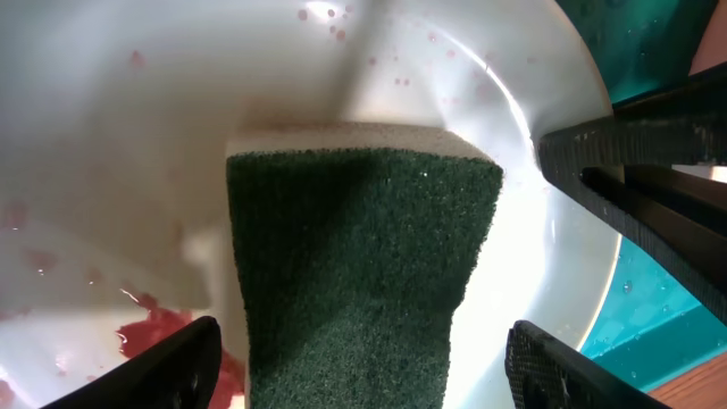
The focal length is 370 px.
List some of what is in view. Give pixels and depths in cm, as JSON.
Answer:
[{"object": "sponge", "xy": [364, 273], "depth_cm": 7.8}]

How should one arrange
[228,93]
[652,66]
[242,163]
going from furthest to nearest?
[652,66], [228,93], [242,163]

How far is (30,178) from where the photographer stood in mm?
83

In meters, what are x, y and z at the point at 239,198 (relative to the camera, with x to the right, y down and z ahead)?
(-0.023, -0.001, 0.067)

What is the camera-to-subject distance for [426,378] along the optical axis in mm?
93

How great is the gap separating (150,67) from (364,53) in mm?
48

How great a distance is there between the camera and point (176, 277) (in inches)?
3.97

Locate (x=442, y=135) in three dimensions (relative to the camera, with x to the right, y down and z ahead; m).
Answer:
(0.019, -0.017, 0.089)

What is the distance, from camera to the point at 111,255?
0.094m

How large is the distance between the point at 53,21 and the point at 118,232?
0.048 meters

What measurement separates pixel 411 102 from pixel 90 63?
73 mm

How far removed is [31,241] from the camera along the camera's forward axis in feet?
0.290

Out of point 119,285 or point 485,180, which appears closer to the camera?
point 485,180

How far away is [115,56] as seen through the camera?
0.258 ft

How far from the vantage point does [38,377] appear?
101mm

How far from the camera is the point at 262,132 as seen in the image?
0.283 feet

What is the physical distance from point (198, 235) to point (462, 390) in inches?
4.53

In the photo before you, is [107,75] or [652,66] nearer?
[107,75]
